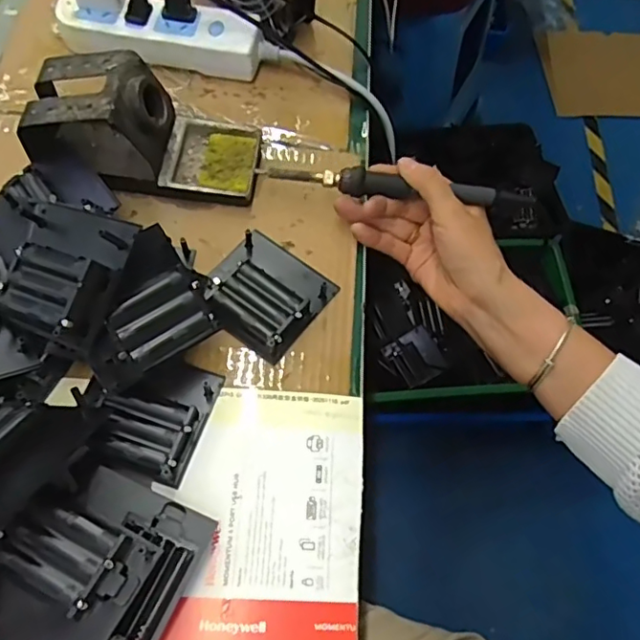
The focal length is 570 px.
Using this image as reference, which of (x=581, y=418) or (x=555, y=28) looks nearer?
(x=581, y=418)

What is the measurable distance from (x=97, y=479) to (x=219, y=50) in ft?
1.170

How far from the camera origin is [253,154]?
17.89 inches

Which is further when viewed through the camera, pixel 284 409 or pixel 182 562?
pixel 284 409

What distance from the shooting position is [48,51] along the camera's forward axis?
1.664 ft

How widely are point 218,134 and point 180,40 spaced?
93 millimetres

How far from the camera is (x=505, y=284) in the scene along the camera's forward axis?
398 millimetres

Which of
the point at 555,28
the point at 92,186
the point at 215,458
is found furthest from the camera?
the point at 555,28

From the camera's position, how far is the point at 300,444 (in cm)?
36.6

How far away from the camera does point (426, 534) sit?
3.679 ft

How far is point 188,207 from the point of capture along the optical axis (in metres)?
0.445

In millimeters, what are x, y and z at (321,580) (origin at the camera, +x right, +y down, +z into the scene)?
(1, 154, 330)

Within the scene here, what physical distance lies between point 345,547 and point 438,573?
87.2 centimetres

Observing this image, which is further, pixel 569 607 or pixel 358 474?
pixel 569 607

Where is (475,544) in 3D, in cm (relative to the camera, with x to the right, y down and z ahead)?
(30.5, 44.0, 108.4)

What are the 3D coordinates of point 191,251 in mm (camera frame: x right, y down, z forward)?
(-94, -51, 423)

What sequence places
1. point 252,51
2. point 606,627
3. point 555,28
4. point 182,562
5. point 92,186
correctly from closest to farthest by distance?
point 182,562 → point 92,186 → point 252,51 → point 606,627 → point 555,28

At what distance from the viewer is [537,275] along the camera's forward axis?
100.9 cm

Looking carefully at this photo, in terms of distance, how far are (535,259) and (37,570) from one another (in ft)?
3.040

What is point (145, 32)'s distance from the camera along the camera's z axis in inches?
19.12

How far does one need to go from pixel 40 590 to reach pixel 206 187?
284mm

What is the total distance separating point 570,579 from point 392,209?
0.881 m

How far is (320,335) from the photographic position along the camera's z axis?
0.403 meters
